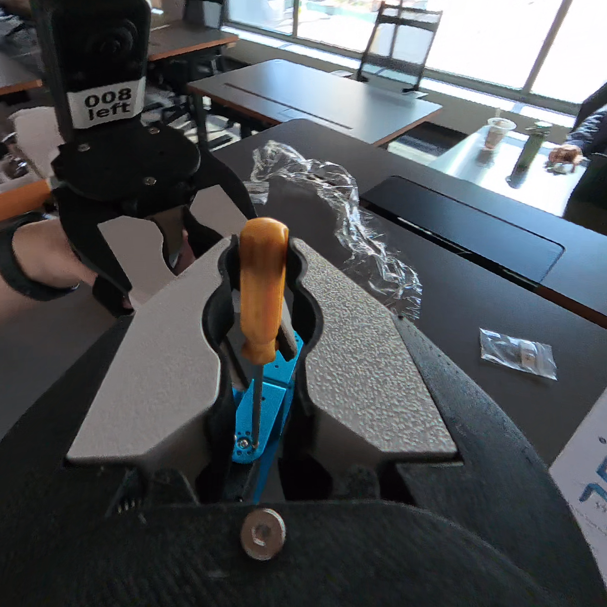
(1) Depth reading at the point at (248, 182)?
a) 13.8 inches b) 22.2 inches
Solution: b
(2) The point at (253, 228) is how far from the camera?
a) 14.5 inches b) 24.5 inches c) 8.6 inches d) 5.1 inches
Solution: d
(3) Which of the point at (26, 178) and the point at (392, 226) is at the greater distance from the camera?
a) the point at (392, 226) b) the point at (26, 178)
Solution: b
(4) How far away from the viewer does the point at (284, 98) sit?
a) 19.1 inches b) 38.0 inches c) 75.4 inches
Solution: c
